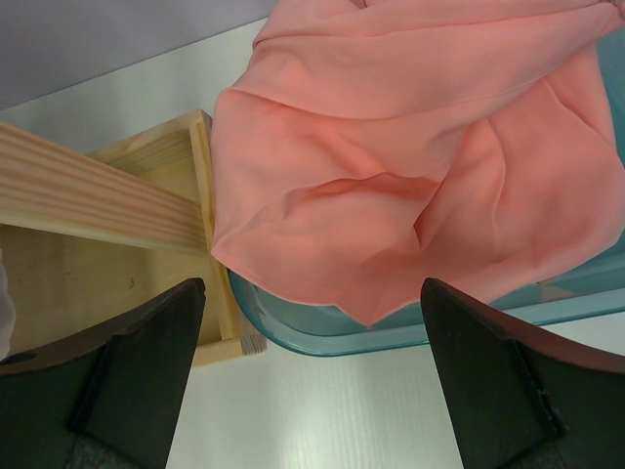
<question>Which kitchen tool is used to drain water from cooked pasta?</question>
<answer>A colander</answer>
<question>Point (90, 253): how much farther than point (410, 299)? In m, please. Just the number.</question>
<answer>0.179</answer>
<question>Estimate the camera's range to the point near (391, 166). In m, please. Just the number.</question>
<answer>0.292</answer>
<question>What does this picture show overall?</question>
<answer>A pink cloth lies draped in a teal tray beside a light wooden box on a pale surface, with dark gripper fingers in the foreground.</answer>
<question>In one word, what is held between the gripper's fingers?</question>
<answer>Nothing</answer>
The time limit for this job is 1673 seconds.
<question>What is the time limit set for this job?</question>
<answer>The time limit is 1673 seconds.</answer>
<question>How far away from the viewer does point (533, 453) sit? In m, please. Just the number.</question>
<answer>0.076</answer>
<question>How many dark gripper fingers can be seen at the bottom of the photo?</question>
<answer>There are two gripper fingers.</answer>
